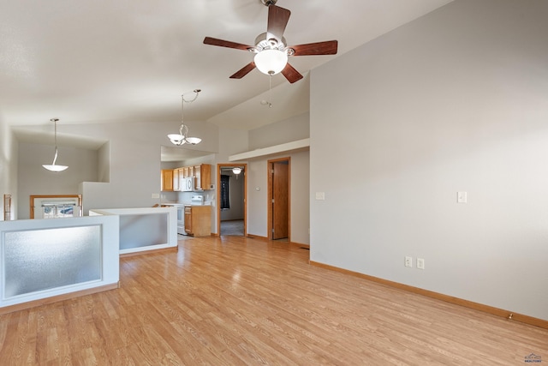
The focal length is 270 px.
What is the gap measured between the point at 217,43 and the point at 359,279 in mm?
3327

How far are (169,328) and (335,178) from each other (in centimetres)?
289

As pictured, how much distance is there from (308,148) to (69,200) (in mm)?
6786

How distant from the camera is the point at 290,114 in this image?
618 cm

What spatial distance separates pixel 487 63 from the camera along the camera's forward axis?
2.72 m

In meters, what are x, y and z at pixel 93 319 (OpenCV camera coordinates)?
(-1.71, 1.29, 2.51)

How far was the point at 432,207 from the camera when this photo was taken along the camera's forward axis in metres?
3.08

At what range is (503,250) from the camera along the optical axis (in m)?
2.62

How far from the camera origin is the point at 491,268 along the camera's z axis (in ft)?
8.81

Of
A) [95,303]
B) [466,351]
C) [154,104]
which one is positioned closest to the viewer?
[466,351]

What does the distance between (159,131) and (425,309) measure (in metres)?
6.20

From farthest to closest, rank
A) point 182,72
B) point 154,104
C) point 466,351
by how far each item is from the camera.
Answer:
point 154,104 > point 182,72 > point 466,351

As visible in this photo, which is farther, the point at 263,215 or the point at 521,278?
the point at 263,215

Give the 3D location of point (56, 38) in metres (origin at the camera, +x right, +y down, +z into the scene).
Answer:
(-1.92, -1.27, 2.34)

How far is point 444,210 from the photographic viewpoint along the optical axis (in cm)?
299

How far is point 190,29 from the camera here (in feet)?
8.75

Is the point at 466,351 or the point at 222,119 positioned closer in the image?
the point at 466,351

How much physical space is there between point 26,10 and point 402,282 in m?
4.45

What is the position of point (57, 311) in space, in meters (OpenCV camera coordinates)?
(-2.20, 1.30, 2.70)

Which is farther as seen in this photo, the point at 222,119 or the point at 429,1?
the point at 222,119

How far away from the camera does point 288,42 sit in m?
3.37

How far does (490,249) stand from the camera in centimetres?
270

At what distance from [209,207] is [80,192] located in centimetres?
330
